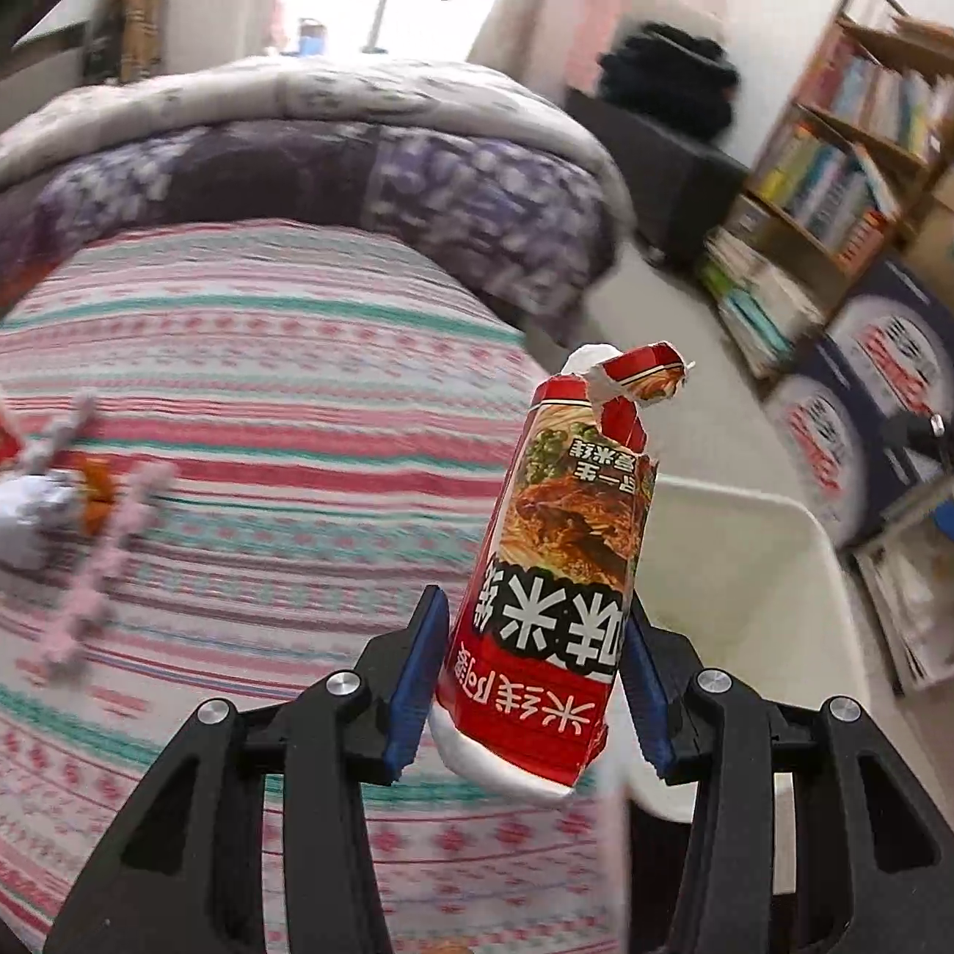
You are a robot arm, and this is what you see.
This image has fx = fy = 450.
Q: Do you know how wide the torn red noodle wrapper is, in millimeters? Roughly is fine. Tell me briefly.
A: 36 mm wide.
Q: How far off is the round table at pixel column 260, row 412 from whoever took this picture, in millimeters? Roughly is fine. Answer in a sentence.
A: The depth is 245 mm.
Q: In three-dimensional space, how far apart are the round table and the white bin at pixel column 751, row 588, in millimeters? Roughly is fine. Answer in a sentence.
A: It comes to 433 mm.
